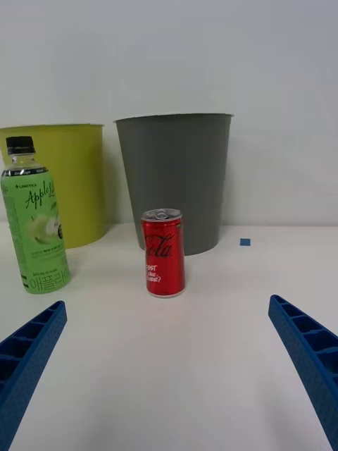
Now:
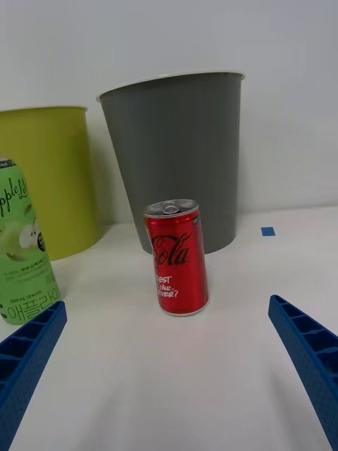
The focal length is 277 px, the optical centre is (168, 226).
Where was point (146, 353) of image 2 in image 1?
[132, 319]
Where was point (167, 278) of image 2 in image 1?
[153, 267]
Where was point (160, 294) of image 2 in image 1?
[147, 279]
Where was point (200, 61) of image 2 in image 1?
[202, 95]
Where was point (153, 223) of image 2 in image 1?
[147, 225]
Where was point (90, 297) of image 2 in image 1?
[93, 279]
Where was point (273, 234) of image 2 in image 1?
[249, 244]
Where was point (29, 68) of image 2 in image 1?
[59, 87]
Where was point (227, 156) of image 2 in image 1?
[213, 177]
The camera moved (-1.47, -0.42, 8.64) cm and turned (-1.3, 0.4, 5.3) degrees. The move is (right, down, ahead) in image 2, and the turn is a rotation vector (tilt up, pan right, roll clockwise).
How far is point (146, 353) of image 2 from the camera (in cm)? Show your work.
Same point in image 1: (132, 319)
Lens distortion: small
With the camera's turn undone = (132, 319) rotated by (1.3, -0.4, -5.3) degrees = (139, 315)
Parallax in y = 315 − 353 = -38 px
Pixels from centre = 315 − 226 = 89 px
Depth = (focal length × move down − pixels from centre × move ahead) / parallax = (277 × (-0.42) − 89 × 8.64) / (-38) = (-116.34 − 768.96) / (-38) = -885.3 / (-38) = 23.3 cm
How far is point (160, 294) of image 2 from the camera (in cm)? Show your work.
Same point in image 1: (147, 279)
Lens distortion: small
With the camera's turn undone = (147, 279) rotated by (1.3, -0.4, -5.3) degrees = (150, 274)
Parallax in y = 274 − 294 = -20 px
Pixels from centre = 274 − 226 = 48 px
Depth = (focal length × move down − pixels from centre × move ahead) / parallax = (277 × (-0.42) − 48 × 8.64) / (-20) = (-116.34 − 414.72) / (-20) = -531.06 / (-20) = 26.6 cm
